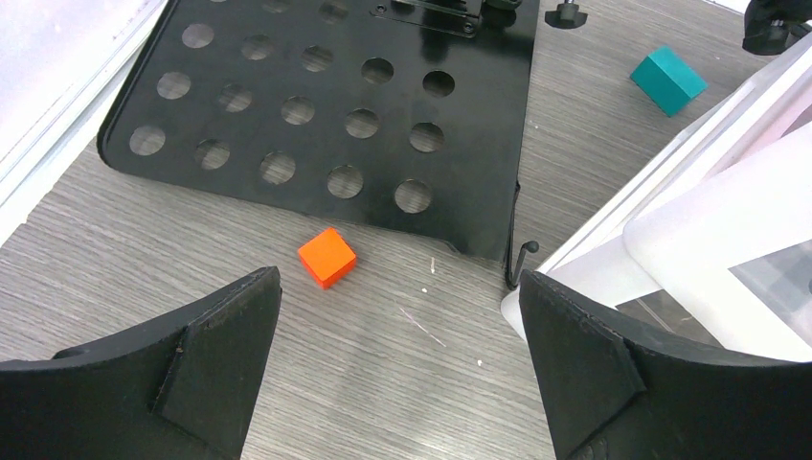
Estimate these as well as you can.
Horizontal move in the image needed to bring the teal cube @ (664,76) to the black perforated plate @ (311,107): left.
To line the orange cube @ (326,254) up with the gripper, the robot's other arm would have to move it in this image to the right.
Vertical direction in the photo, the orange cube @ (326,254) to the teal cube @ (664,76): up.
